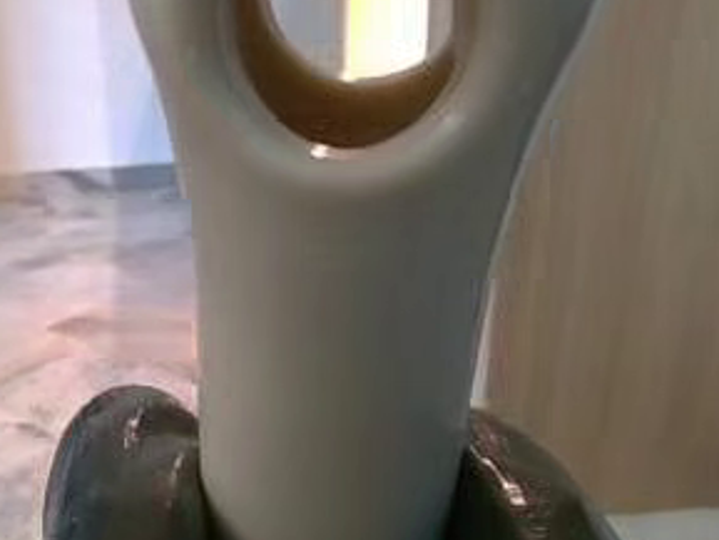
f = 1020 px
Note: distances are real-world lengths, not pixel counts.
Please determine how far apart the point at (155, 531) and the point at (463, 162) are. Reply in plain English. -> A straight line from the point at (155, 531) to the point at (463, 162) would be 3.4 cm long.
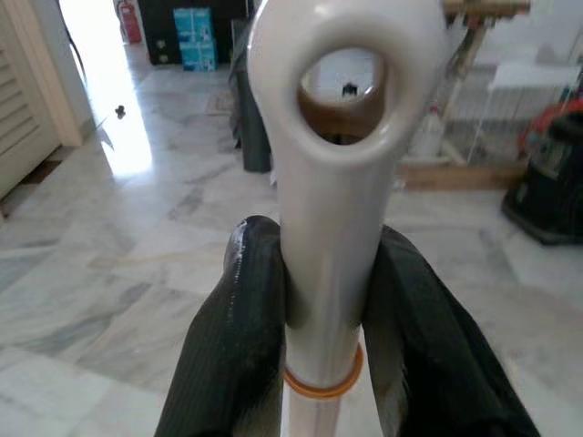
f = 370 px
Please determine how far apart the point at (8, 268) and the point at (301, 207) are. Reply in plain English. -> A straight line from the point at (8, 268) to the point at (301, 207) would be 140.9 cm long.
